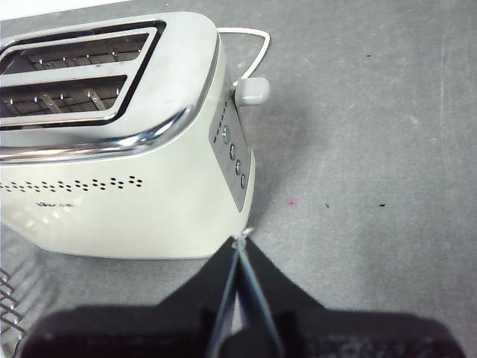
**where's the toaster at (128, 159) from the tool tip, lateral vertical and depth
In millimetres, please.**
About 71 millimetres left, 8 millimetres up and 81 millimetres forward.

